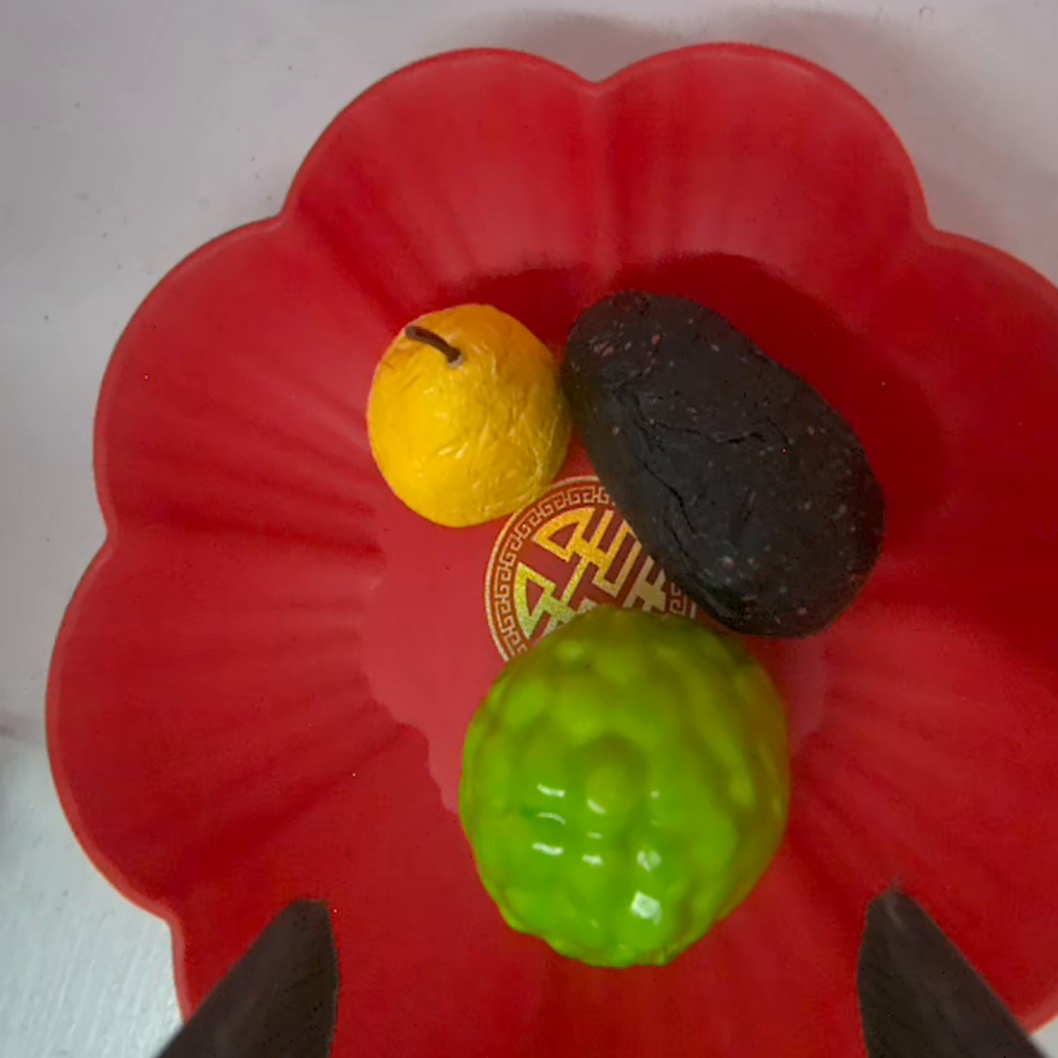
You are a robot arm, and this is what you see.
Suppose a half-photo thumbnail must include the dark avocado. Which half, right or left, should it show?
right

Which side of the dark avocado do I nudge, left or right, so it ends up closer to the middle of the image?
right

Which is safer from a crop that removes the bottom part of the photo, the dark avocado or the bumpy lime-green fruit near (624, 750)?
the dark avocado

